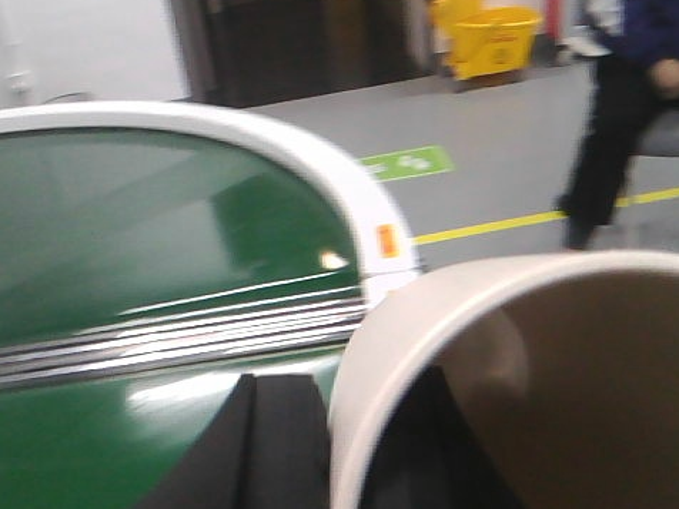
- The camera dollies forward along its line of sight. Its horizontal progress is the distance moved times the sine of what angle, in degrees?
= 58
